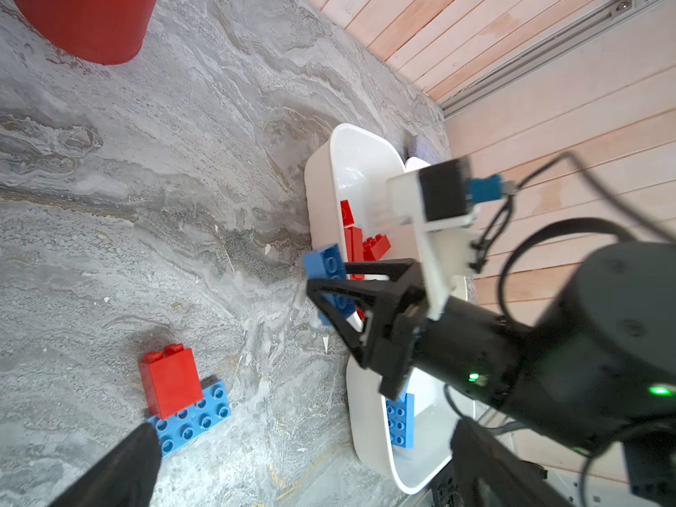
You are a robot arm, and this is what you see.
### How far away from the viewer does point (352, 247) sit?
38.9 cm.

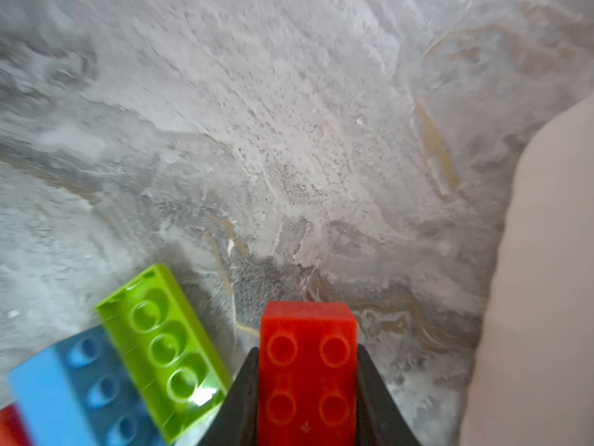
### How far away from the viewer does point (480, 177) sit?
12.4 cm.

